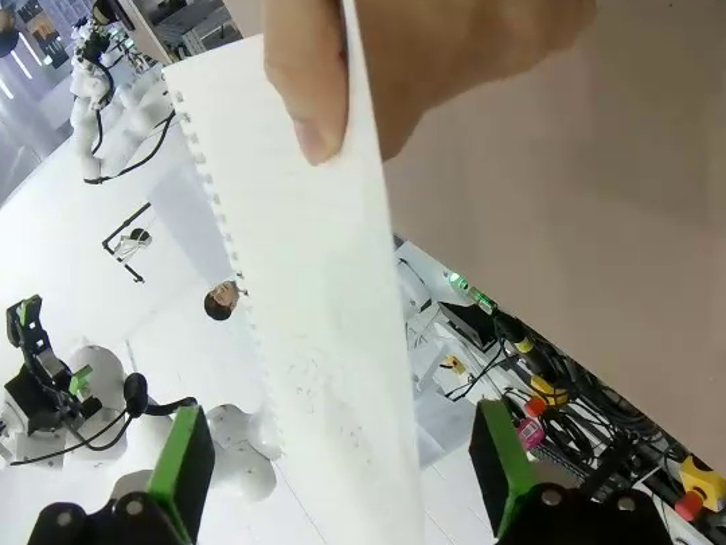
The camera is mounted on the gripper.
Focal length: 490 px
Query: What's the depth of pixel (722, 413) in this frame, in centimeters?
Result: 28.3 cm from the camera.
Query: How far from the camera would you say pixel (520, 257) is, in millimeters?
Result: Pixel (520, 257) sits about 431 mm away.
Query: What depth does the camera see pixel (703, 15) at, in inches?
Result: Depth: 5.5 in.
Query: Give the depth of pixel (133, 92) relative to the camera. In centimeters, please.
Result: The depth is 220.1 cm.
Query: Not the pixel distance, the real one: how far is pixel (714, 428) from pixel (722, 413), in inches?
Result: Roughly 1.1 in in a straight line.
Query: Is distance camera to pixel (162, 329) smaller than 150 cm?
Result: no
